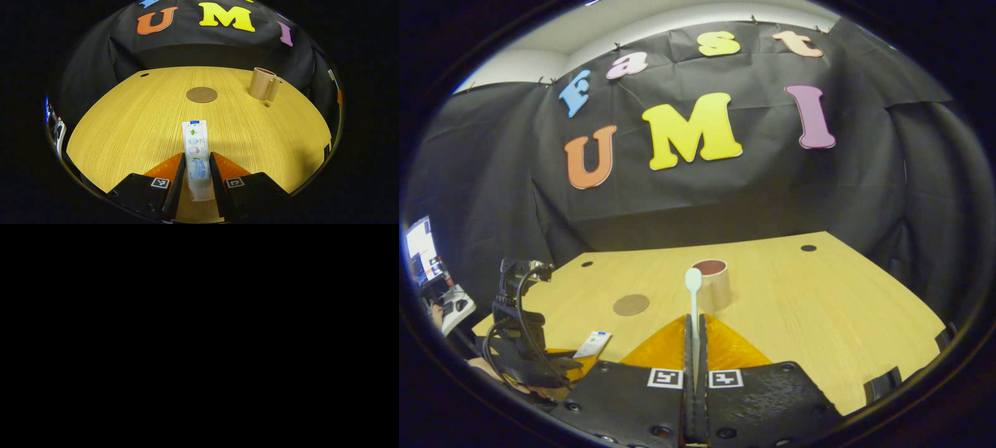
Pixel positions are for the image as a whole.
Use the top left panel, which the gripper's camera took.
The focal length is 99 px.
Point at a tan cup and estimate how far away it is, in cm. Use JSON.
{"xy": [263, 84], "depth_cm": 24.2}
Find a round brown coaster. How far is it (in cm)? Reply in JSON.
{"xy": [201, 94], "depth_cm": 31.3}
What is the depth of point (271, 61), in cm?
45.5
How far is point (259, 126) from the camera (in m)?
0.208
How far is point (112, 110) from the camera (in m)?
0.250
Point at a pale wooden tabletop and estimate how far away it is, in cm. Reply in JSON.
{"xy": [131, 124], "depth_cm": 21.0}
